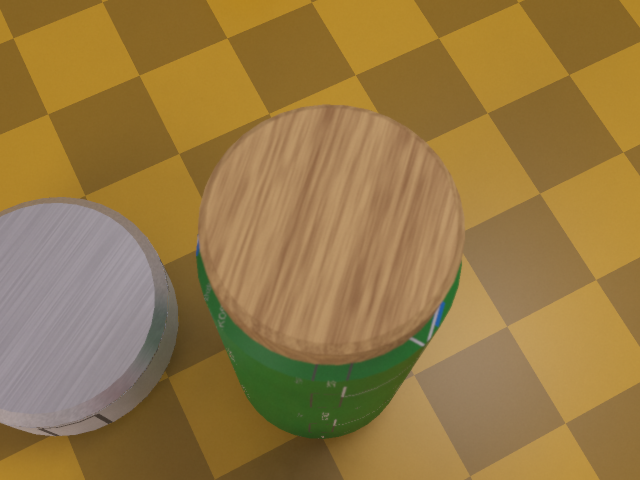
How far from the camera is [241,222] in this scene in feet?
0.596

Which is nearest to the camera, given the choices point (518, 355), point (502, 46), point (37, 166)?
point (518, 355)

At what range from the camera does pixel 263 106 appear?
0.358 metres

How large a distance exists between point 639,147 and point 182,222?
19.8cm

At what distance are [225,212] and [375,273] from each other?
0.118 feet

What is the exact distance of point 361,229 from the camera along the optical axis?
0.596 feet

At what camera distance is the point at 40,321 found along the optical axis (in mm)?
289

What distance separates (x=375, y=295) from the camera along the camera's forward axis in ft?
0.580

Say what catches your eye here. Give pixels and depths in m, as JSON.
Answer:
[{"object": "jar", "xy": [328, 262], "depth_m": 0.179}]

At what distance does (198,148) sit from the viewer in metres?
0.351

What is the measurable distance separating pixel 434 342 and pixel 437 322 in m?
0.133

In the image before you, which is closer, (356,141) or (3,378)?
(356,141)

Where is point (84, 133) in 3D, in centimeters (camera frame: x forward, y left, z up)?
(35.2, 10.1, 4.6)

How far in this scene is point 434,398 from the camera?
0.317m

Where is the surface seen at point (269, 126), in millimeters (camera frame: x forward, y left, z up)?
(190, 12, 26)

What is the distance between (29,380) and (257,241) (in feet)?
0.463

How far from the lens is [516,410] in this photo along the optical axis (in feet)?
1.038

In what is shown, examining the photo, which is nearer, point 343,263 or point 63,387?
point 343,263
